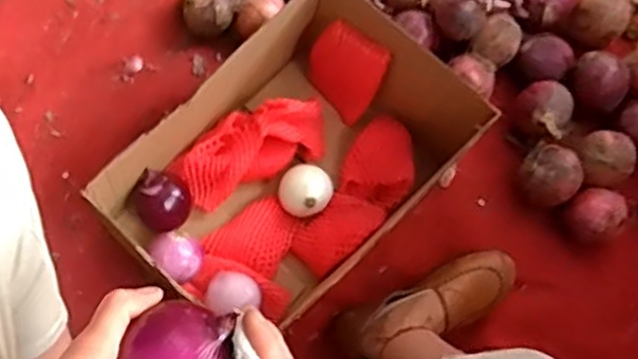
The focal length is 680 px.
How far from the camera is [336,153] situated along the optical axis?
94.8 centimetres

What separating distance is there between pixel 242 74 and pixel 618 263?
0.56 meters

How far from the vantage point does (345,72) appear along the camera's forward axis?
889 millimetres

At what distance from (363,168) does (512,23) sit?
28.3 cm

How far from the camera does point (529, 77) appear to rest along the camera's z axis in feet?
3.28

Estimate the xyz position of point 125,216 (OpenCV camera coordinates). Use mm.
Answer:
(-256, 48, 866)

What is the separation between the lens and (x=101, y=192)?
72.2 cm

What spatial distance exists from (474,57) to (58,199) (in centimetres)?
57.5

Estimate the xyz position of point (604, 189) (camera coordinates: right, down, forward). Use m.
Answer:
(0.347, 0.018, 0.953)

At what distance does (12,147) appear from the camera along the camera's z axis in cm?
48.6

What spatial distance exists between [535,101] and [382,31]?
0.799 feet

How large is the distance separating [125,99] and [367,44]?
1.069ft

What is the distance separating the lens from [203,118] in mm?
853

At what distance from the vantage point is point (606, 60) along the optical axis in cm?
99.2

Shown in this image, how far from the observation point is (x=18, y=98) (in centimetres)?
87.7

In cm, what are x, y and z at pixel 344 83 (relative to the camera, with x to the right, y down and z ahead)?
(2.5, -11.8, 90.1)

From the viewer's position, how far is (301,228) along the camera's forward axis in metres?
0.89
